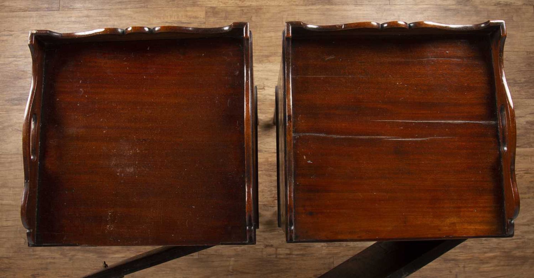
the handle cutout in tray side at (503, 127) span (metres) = 0.089
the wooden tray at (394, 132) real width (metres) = 0.444
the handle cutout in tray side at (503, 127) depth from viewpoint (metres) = 0.796
